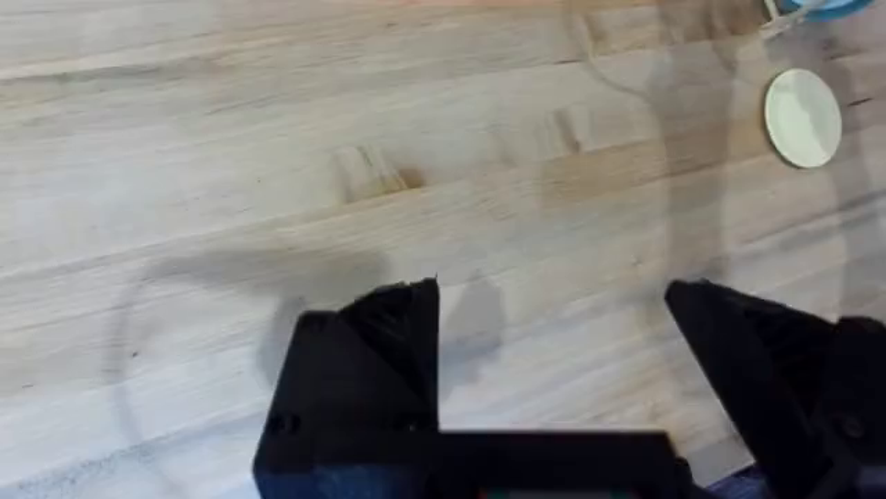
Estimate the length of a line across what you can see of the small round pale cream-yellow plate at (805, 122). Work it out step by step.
Real size ≈ 11.4 cm
Edge pixels: (802, 69), (802, 167)
Apparent size = 167 − 69 = 98 px
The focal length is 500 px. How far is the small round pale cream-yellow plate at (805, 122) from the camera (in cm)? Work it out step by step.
Distance = focal length × real size ÷ apparent size = 500 × 11.4 ÷ 98 = 58.2 cm
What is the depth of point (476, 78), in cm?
46.7
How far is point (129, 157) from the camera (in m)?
0.38
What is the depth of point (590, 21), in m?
0.51
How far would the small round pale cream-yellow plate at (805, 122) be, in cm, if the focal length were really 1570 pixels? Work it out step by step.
Distance = focal length × real size ÷ apparent size = 1570 × 11.4 ÷ 98 = 182.6 cm
